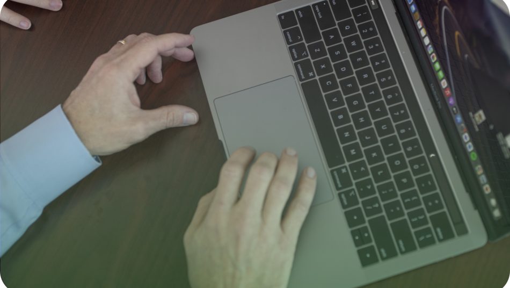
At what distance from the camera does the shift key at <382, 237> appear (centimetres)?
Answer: around 50.1 cm
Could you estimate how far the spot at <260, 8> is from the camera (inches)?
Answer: around 22.2 in
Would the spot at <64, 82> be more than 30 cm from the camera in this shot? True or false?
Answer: true
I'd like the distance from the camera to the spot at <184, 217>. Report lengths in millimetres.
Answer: around 532 mm
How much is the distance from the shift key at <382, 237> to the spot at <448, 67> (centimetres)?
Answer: around 18.5 cm
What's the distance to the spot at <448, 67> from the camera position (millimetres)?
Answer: around 511 mm
